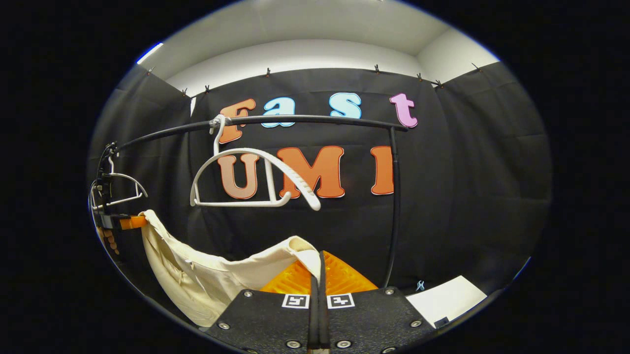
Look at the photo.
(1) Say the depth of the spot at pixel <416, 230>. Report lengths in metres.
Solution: About 0.916 m
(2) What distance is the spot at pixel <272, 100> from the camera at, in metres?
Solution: About 0.955 m
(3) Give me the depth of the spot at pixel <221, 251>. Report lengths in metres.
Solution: About 0.951 m
